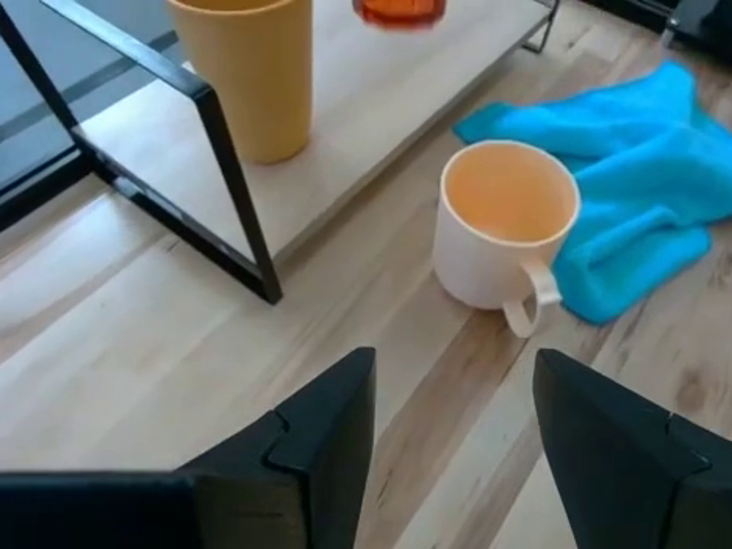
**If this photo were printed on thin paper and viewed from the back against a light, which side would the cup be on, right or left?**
left

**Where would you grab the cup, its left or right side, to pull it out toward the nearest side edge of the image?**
right

